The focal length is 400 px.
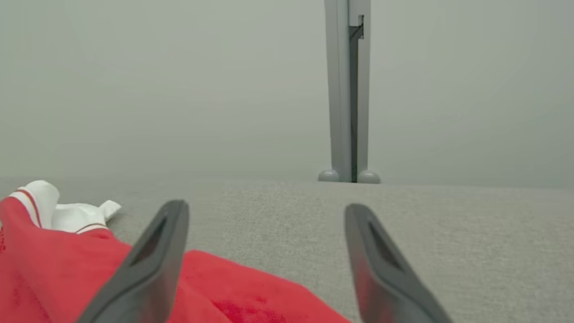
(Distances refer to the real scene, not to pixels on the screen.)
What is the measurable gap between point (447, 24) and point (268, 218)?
41.4 centimetres

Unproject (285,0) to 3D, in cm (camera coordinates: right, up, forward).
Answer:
(-0.4, 24.6, 62.6)

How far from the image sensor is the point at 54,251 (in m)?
0.261

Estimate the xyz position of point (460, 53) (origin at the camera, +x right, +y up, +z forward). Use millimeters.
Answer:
(250, 156, 594)

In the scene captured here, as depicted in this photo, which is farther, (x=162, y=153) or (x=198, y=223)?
(x=162, y=153)

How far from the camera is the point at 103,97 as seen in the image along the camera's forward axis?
2.553 ft

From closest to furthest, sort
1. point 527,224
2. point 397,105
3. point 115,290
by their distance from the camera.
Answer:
point 115,290 < point 527,224 < point 397,105

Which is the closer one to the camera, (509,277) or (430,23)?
(509,277)

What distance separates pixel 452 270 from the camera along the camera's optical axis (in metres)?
0.271

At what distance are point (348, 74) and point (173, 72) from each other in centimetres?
31.2

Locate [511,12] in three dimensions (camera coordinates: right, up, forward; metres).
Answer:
(0.303, 0.201, 0.557)

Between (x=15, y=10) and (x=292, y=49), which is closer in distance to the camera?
(x=292, y=49)

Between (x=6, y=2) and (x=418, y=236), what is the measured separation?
852 mm

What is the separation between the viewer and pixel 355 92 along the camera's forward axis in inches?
26.53

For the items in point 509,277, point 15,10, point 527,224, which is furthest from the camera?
point 15,10

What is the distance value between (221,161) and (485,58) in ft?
1.557

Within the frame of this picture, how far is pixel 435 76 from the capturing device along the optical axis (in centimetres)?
61.6

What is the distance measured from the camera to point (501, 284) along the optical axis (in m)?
0.255

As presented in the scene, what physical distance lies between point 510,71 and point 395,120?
17.4 centimetres

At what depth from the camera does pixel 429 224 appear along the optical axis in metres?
0.329

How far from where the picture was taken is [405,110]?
0.648 meters

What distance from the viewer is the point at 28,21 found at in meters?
0.750

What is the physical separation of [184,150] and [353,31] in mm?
385
